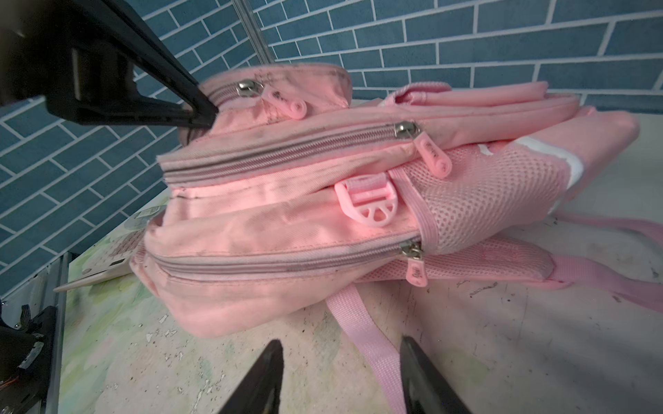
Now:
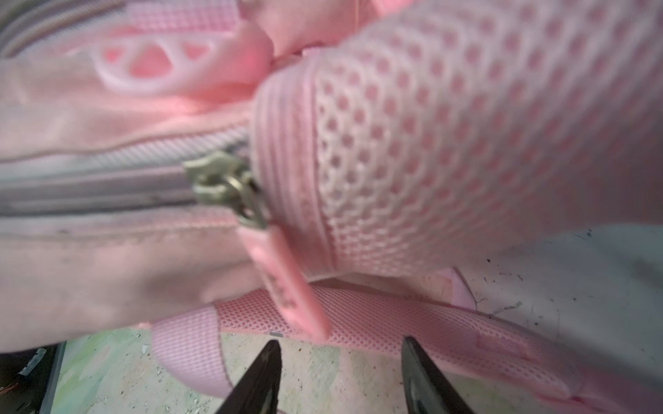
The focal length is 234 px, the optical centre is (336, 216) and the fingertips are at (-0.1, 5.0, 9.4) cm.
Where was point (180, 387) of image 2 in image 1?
[190, 370]
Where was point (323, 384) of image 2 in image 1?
[326, 359]
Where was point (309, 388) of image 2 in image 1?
[314, 363]
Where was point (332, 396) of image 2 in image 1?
[335, 369]
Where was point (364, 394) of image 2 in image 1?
[363, 366]
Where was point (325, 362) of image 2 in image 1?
[327, 340]
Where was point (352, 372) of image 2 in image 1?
[352, 347]
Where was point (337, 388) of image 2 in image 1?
[339, 362]
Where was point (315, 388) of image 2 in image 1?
[320, 363]
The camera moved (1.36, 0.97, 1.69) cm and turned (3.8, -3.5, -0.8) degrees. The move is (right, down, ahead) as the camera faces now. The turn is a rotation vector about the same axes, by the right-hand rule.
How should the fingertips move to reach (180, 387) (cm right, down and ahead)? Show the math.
Same point in image 1: (190, 370)
Lens distortion: small
Without the rotation = (190, 370) rotated by (-3.8, 3.5, 0.8) degrees = (201, 385)
Shift in x = 201 − 180 = 21 px
Pixels from centre = 201 − 336 = -135 px
Depth = (focal length × move right − pixels from centre × move ahead) ÷ shift = (234 × 1.36 − (-135) × 1.69) ÷ 21 = (318.24 − (-228.15)) ÷ 21 = 546.39 ÷ 21 = 26.0 cm
Right of the camera ≈ -17.6 cm
Down from the camera ≈ 17.8 cm
From the fingertips = (right, down, depth) − fingertips = (-17.6, 17.8, 26.0) − (-0.1, 5.0, 9.4) = (-17.5, 12.8, 16.6) cm
Is that point where the fingertips would close? no
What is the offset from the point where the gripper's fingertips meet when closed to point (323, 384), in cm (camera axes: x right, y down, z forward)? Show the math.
Same point in image 1: (326, 359)
Lens distortion: small
Without the rotation = (326, 359) rotated by (-3.8, 3.5, 0.8) degrees = (338, 381)
Shift in x = 338 − 323 = 15 px
Pixels from centre = 338 − 336 = 2 px
Depth = (focal length × move right − pixels from centre × move ahead) ÷ shift = (234 × 1.36 − 2 × 1.69) ÷ 15 = (318.24 − 3.38) ÷ 15 = 314.86 ÷ 15 = 21.0 cm
Right of the camera ≈ -1.2 cm
Down from the camera ≈ 14.1 cm
From the fingertips = (right, down, depth) − fingertips = (-1.2, 14.1, 21.0) − (-0.1, 5.0, 9.4) = (-1.1, 9.1, 11.6) cm
Is that point where the fingertips would close? no
